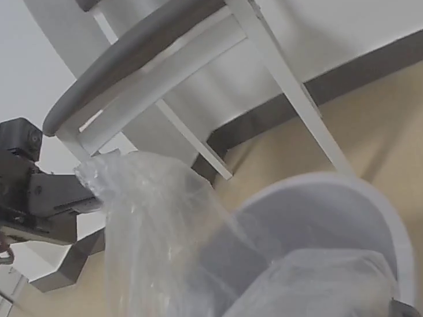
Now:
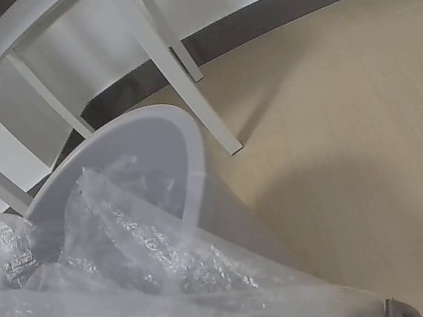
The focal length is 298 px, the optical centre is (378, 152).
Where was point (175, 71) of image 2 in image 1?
[312, 118]
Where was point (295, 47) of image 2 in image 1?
[411, 95]
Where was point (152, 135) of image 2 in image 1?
[330, 194]
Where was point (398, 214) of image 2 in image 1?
out of view
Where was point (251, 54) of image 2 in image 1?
[368, 98]
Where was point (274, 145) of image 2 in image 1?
[398, 190]
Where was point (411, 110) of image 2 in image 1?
out of view
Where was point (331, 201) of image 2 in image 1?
out of view
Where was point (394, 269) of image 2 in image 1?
out of view
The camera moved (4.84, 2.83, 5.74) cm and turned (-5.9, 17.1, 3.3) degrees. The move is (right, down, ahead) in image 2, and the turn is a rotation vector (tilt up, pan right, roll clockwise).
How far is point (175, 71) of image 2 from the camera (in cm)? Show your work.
In image 1: (312, 118)
Lens distortion: too large to triangulate
Estimated depth ≈ 36.2 cm
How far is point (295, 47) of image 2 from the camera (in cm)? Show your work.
In image 1: (411, 95)
Lens distortion: too large to triangulate
Estimated depth ≈ 68.0 cm
